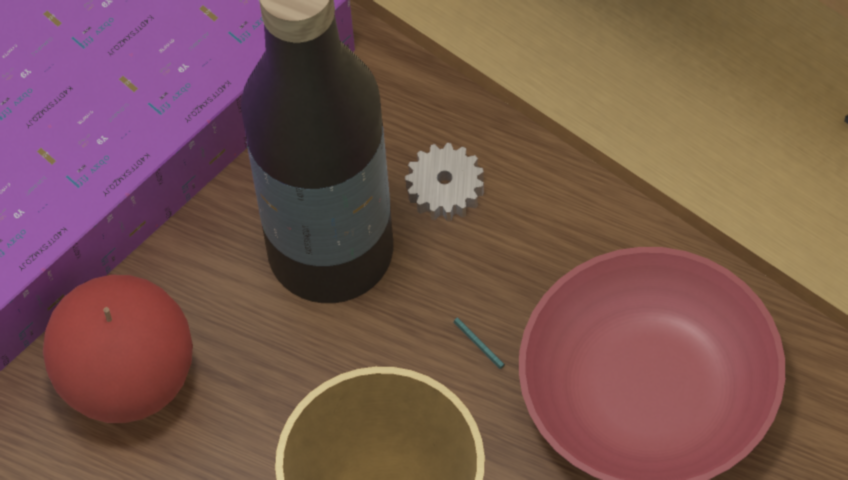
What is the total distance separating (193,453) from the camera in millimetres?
1332

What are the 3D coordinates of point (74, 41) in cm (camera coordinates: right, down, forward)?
(-16.4, -9.3, 137.3)

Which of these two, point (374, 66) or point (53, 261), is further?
point (374, 66)

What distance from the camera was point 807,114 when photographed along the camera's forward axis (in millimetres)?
1384

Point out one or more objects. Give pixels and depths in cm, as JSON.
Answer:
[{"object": "gear", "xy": [449, 193], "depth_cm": 137.6}]

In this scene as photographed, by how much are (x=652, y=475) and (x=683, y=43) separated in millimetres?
224

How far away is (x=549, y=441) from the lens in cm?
130.1

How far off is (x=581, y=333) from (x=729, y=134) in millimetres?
123

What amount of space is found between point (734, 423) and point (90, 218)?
30.7 cm

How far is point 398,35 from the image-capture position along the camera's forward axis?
142.8cm

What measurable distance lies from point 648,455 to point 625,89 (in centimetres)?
18.5

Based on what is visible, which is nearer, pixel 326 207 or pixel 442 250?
pixel 326 207

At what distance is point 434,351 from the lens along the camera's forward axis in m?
1.351

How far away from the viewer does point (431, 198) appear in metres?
1.376

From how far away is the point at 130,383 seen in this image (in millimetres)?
1293

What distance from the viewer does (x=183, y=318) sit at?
131.7 centimetres

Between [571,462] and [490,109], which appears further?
[490,109]

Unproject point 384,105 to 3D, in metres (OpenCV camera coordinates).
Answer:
(-0.019, -0.065, 1.410)
